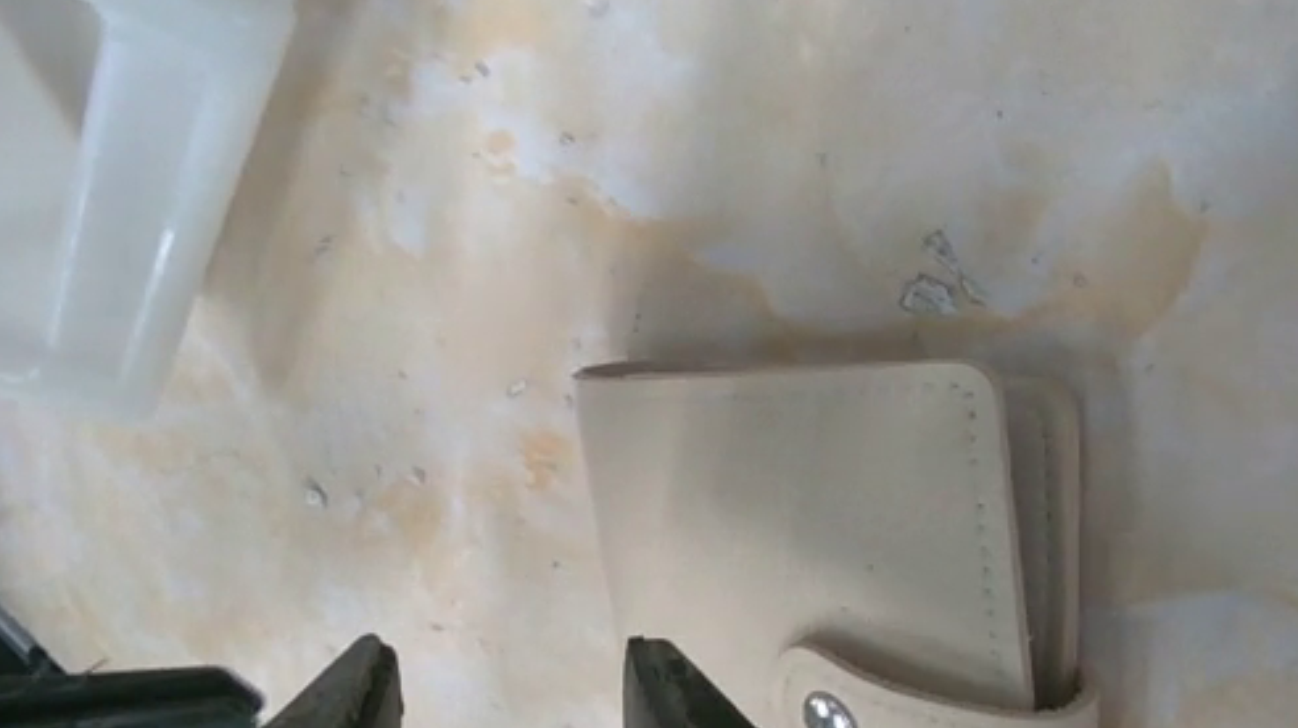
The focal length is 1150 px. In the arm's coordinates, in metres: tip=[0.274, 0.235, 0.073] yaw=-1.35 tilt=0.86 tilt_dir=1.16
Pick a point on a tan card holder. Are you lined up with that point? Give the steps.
Tan card holder: at (837, 505)
Where the gripper would land if it went straight down: (726, 541)
Offset right in the image ≈ 0.019 m
Offset up in the image ≈ 0.013 m
Image right, in the arm's axes = (cos(yaw), sin(yaw)) = (cos(-1.35), sin(-1.35)) = (0.219, -0.976)
Image up, in the arm's axes = (-sin(yaw), cos(yaw)) = (0.976, 0.219)
Move = offset right · image right + offset up · image up = 0.019 · (0.219, -0.976) + 0.013 · (0.976, 0.219) = (0.017, -0.016) m
New position = tip + move = (0.274, 0.235) + (0.017, -0.016) = (0.291, 0.219) m
Distance to move = √(0.017² + (-0.016)²) = 0.023 m
Lined up (within 0.02 m)? 0.023 ≥ 0.02, so no
